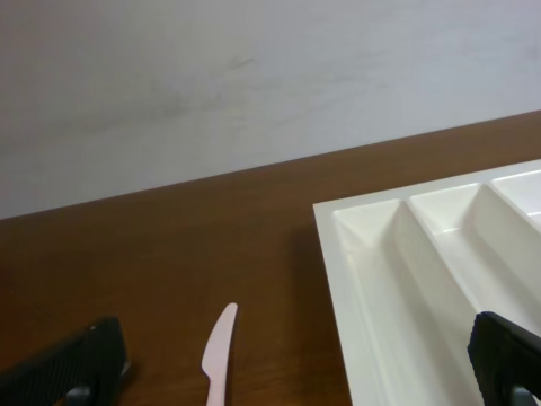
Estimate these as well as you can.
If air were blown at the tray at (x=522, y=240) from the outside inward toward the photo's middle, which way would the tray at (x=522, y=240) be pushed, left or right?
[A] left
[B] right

A

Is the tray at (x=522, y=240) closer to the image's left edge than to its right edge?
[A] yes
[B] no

B

